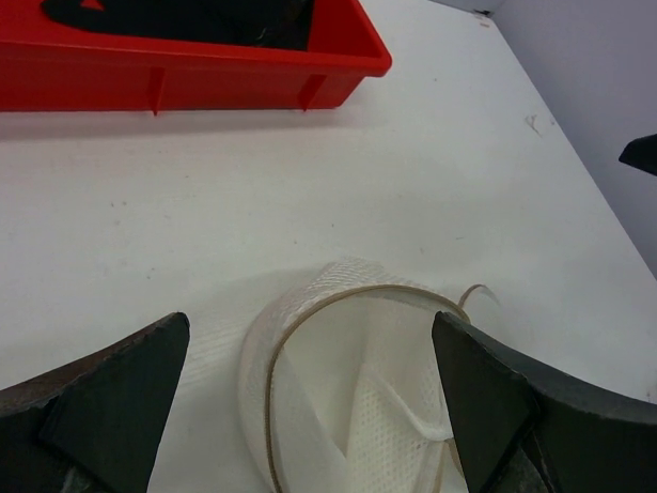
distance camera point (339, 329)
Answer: 328mm.
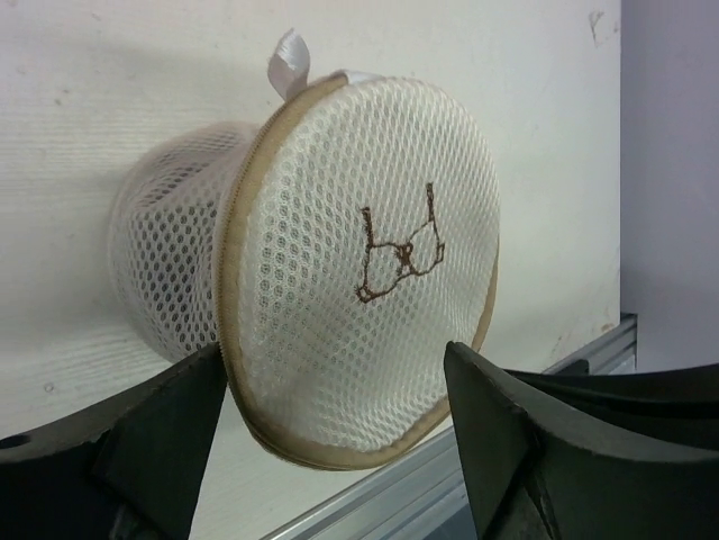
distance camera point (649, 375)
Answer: 203mm.
